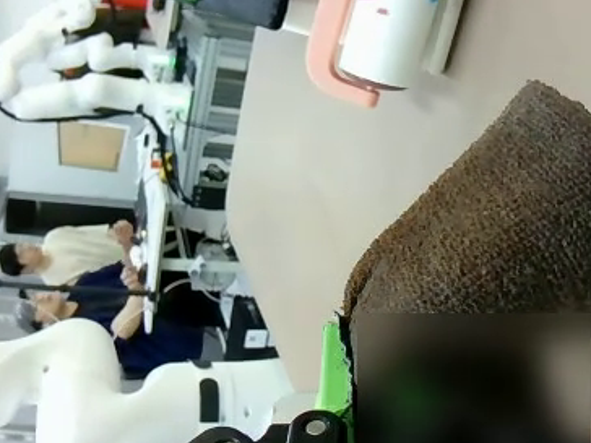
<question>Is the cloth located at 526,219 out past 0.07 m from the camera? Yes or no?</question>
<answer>Yes.</answer>
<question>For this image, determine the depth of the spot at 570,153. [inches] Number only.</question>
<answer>4.6</answer>
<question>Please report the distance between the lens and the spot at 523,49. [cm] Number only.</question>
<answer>26.9</answer>
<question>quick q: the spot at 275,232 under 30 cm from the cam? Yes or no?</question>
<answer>No.</answer>
